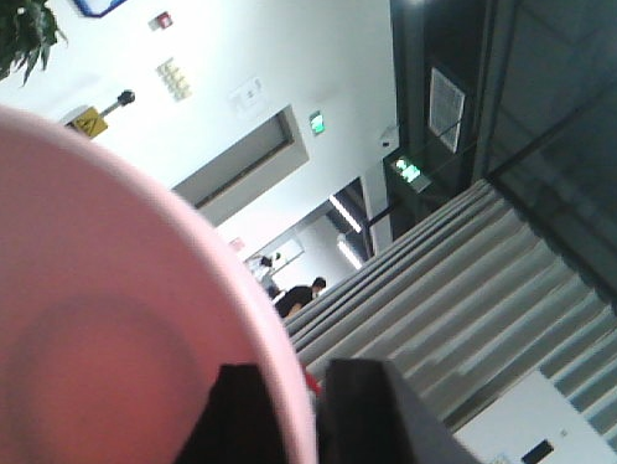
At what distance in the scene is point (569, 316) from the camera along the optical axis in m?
3.462

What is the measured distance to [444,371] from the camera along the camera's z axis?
3524 mm

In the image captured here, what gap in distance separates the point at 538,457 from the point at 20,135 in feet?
9.576

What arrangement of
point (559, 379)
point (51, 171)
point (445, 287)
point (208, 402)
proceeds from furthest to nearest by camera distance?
point (445, 287) > point (559, 379) > point (51, 171) > point (208, 402)

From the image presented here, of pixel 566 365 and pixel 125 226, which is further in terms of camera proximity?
pixel 566 365

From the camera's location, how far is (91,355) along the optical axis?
0.502ft

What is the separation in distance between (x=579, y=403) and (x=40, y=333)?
355.0cm

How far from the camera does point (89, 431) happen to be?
153 mm

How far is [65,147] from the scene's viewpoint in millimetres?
109

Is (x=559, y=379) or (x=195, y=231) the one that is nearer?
(x=195, y=231)

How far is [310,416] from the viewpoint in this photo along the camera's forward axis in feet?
0.316

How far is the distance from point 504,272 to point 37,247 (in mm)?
3732

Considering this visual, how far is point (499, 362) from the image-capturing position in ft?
11.389

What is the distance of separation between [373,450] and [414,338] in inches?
143.40

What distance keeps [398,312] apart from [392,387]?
12.116 ft

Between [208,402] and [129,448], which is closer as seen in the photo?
[208,402]

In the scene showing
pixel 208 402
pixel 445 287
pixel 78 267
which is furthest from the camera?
pixel 445 287

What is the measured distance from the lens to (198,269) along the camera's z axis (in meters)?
0.128

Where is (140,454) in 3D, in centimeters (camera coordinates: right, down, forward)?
(-4.2, 5.6, 15.2)

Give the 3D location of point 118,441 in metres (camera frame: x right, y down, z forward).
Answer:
(-0.048, 0.053, 0.153)

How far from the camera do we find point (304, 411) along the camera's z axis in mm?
95

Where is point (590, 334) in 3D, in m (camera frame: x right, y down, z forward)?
(1.542, 0.561, 3.400)

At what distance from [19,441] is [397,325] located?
3606 mm
